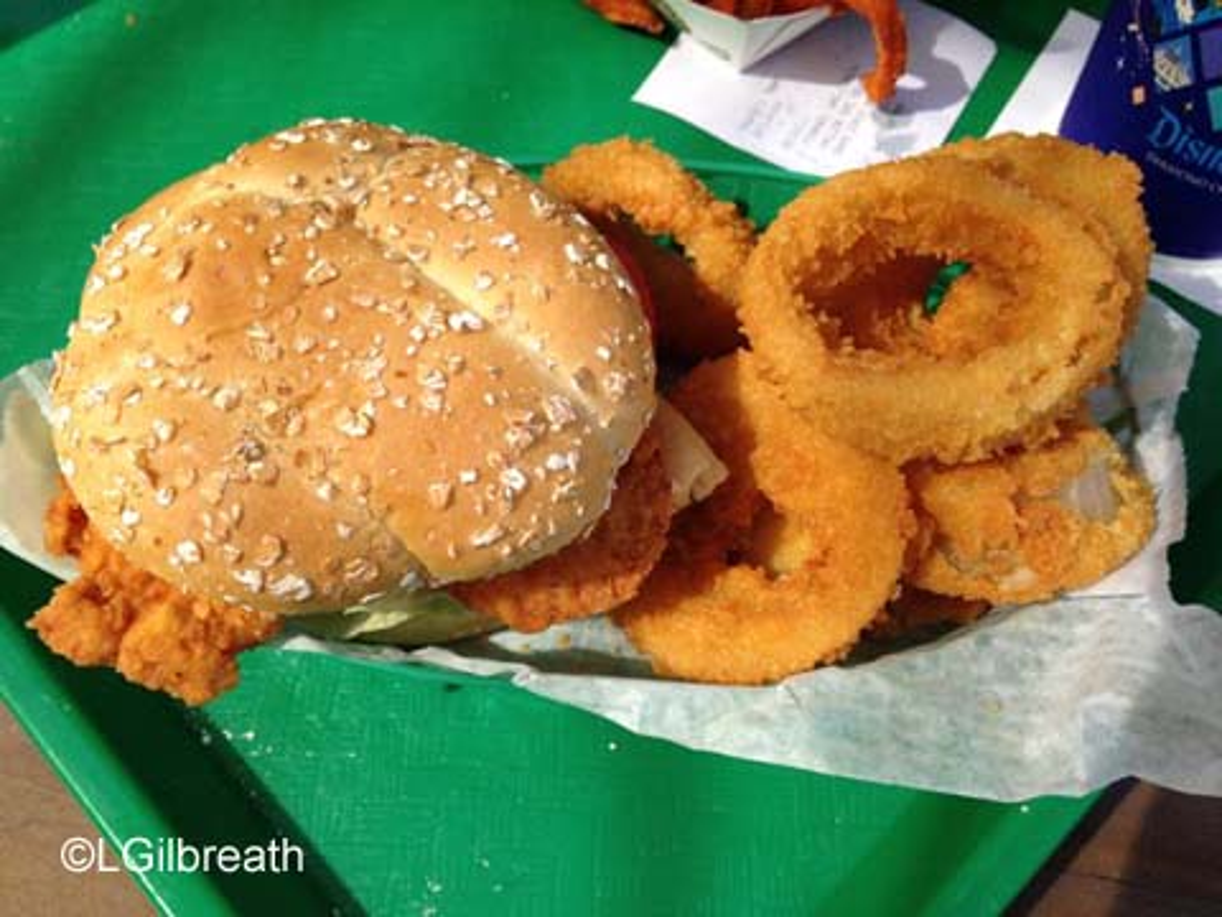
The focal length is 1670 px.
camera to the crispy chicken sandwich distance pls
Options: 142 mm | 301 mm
301 mm
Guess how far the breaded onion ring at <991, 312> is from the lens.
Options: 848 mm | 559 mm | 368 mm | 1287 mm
368 mm
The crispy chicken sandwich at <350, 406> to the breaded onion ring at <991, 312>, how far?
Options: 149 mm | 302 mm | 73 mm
149 mm
